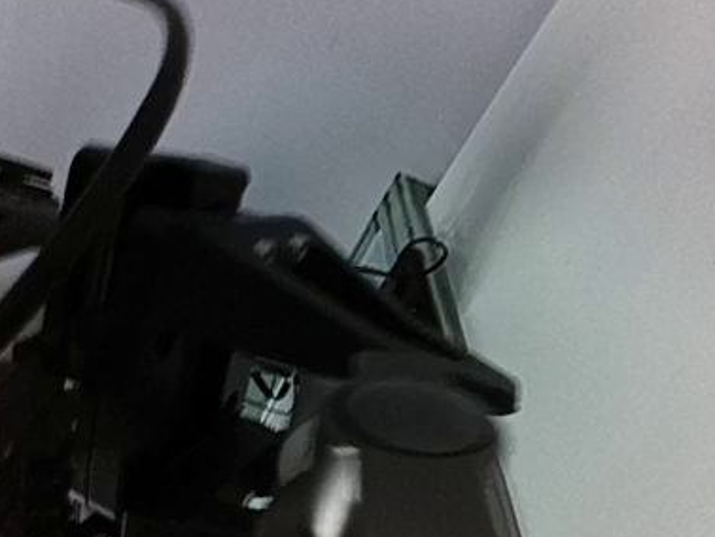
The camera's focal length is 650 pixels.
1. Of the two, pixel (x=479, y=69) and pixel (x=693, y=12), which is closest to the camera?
pixel (x=693, y=12)
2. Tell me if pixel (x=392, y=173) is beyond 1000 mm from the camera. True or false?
false
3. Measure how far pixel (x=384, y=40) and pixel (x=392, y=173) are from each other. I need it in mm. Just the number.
154
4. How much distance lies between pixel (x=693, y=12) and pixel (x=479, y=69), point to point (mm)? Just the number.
270
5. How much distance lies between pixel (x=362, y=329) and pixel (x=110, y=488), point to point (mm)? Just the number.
68
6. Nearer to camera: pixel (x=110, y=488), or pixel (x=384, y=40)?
pixel (x=110, y=488)
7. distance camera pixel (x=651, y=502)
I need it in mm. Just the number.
307
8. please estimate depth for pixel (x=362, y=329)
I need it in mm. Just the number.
127
